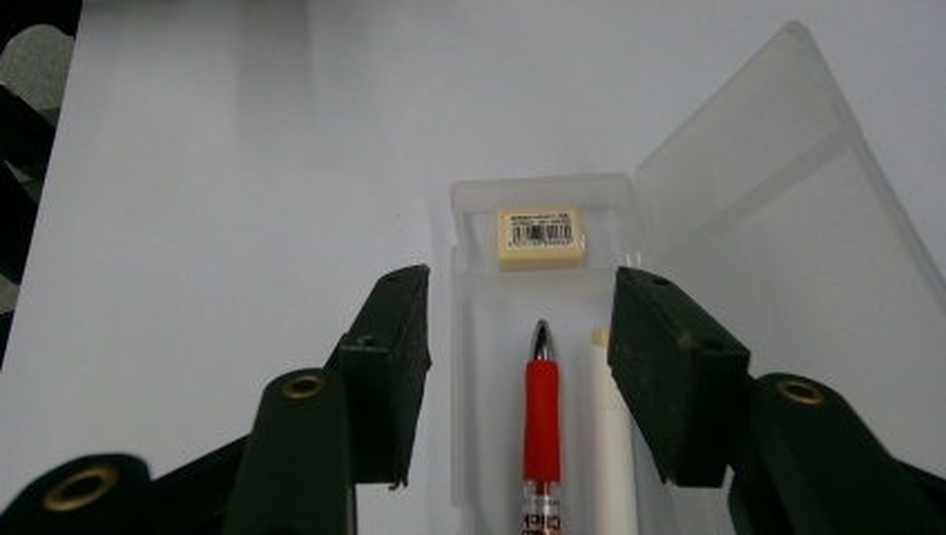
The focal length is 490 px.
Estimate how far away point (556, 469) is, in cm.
14.9
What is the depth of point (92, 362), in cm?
18.5
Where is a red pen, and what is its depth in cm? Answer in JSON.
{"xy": [541, 444], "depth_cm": 15.3}
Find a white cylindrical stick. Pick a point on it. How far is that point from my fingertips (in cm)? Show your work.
Where the fingertips would meet: at (510, 295), depth ≈ 11.2 cm
White cylindrical stick: at (612, 453), depth ≈ 14.9 cm
Ahead = object depth - fingertip depth = 14.9 - 11.2 = 3.7 cm
Right of the fingertips ≈ 3.4 cm
Down from the fingertips ≈ 5.1 cm
Distance = √(ahead² + right² + down²) = √(3.7² + 3.4² + 5.1²) = 7.2 cm
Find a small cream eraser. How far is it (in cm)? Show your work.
Position in the image: (541, 235)
Opposite edges: (498, 238), (583, 238)
Apparent size = 583 - 498 = 85 px
Physical size ≈ 3.2 cm
Distance = focal length · physical size / apparent size = 490 · 3.2 / 85 = 18.4 cm
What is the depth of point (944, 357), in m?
0.092
